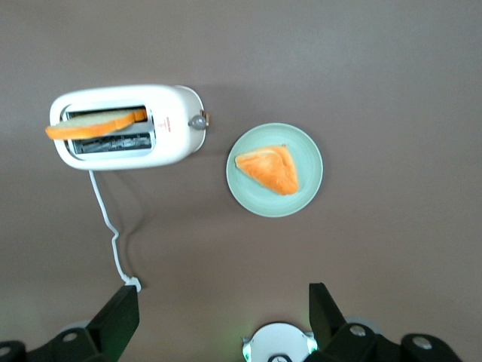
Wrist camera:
<question>Taking depth into account, what's the distance between the green plate seen at x=260, y=200 and the toaster seen at x=171, y=133? No need to be exact. Spell it out.</question>
<answer>twenty-six centimetres</answer>
<question>Please check if the green plate's width goes beyond 30 centimetres. (Y/N)</question>
<answer>N</answer>
<question>Camera-to-toaster range? No need to be exact. Spell it out.</question>
<answer>forty-five centimetres</answer>
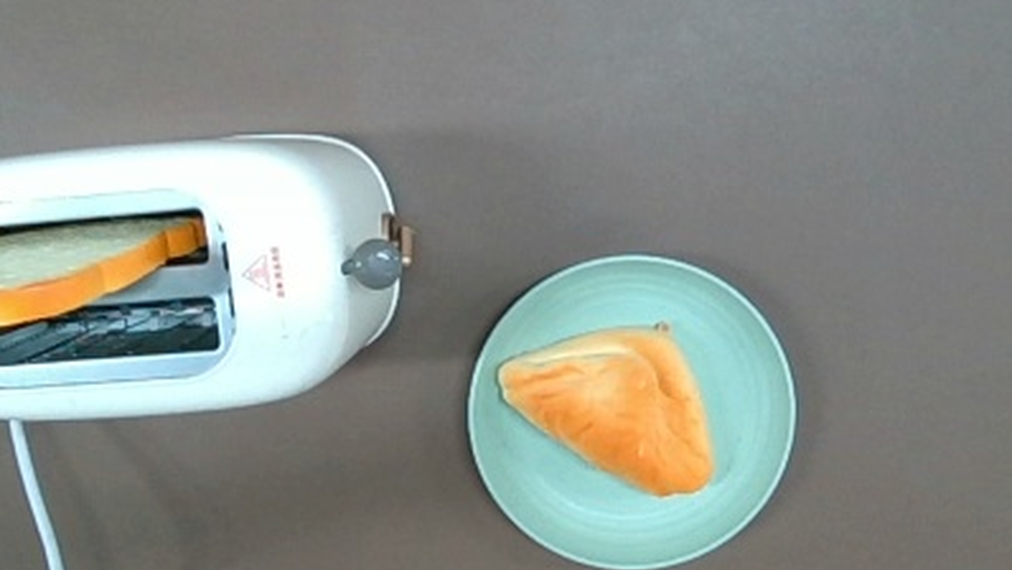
<question>Taking depth into account, what's the distance between the green plate seen at x=573, y=510 and the toaster seen at x=253, y=319? No need to be exact. Spell it out.</question>
<answer>twenty-six centimetres</answer>
<question>Camera-to-toaster range? No need to be exact. Spell it out.</question>
<answer>forty-six centimetres</answer>
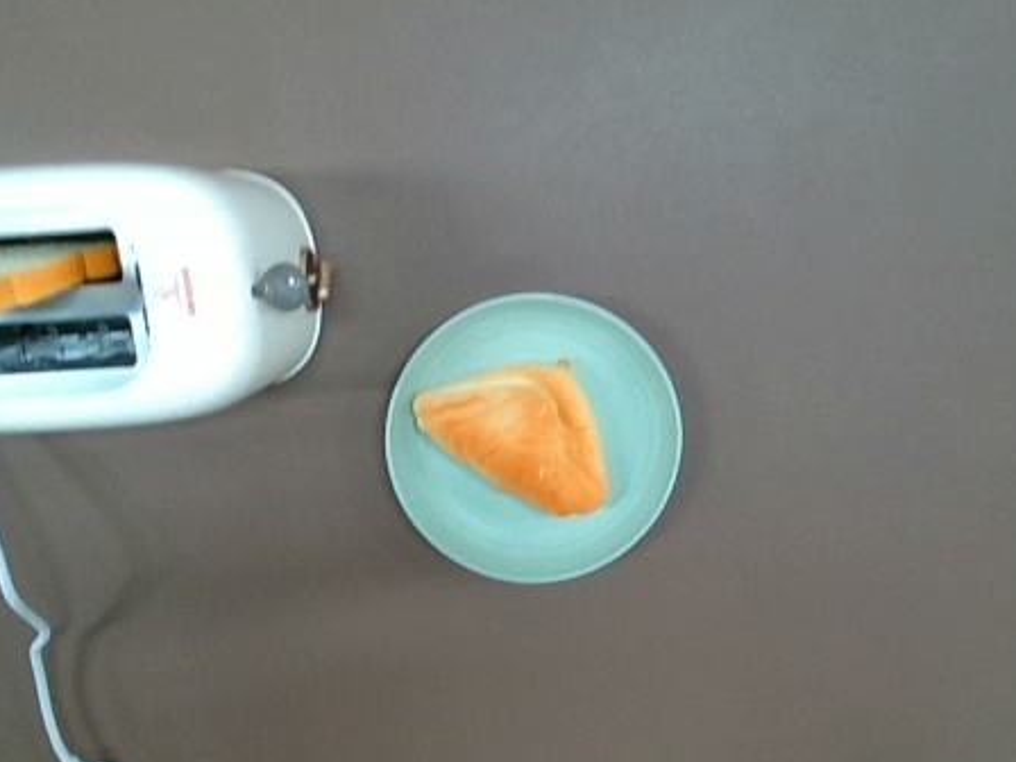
<question>Taking depth into account, what's the distance between the plate seen at x=481, y=525 and the bread slice seen at x=515, y=422? No need to be exact. Spell it out.</question>
<answer>nine centimetres</answer>
<question>Camera-to-bread slice seen at x=515, y=422 range? No need to be exact. Spell it out.</question>
<answer>fifty-six centimetres</answer>
